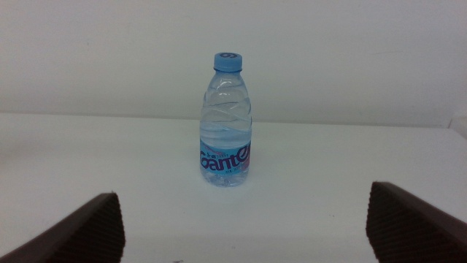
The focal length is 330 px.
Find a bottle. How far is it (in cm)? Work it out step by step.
Location: (226, 112)
Opposite edges: (201, 119), (251, 119)
Size in pixels = 251 - 201 = 50 px
Physical size ~ 6.2 cm
Distance from the camera = focal length * physical size / size in pixels = 330 * 6.2 / 50 = 40.9 cm
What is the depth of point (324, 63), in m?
0.622
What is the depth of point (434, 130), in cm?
64.8
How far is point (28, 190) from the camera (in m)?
0.408
